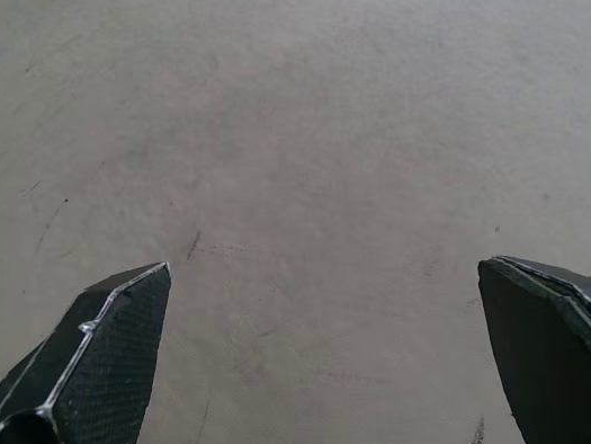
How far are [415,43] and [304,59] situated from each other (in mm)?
48

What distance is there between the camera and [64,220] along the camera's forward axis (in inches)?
5.96

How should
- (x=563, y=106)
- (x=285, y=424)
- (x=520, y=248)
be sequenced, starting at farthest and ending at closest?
1. (x=563, y=106)
2. (x=520, y=248)
3. (x=285, y=424)

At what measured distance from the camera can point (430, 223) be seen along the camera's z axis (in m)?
0.146

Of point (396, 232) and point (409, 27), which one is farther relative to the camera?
point (409, 27)

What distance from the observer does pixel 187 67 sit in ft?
0.612

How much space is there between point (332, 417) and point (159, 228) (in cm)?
8.1

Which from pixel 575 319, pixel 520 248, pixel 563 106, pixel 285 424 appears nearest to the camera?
pixel 575 319

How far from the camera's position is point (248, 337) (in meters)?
0.129

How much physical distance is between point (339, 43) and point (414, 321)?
12.2cm

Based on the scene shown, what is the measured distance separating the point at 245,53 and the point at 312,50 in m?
0.028

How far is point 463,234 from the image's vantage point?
0.470ft

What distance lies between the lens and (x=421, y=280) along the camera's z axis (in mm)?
136

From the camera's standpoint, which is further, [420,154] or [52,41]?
[52,41]

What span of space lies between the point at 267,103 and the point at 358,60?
43 millimetres

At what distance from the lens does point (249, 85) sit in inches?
7.09

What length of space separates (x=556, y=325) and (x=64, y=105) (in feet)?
0.606

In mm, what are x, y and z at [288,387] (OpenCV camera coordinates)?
(-2, 45, 121)

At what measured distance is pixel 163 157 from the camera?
164mm

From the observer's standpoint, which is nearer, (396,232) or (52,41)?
(396,232)

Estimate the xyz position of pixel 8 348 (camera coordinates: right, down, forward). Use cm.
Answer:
(-8.5, 3.8, 12.9)

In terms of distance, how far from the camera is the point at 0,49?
0.645ft

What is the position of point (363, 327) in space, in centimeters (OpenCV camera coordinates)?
(2.0, 3.1, 12.9)
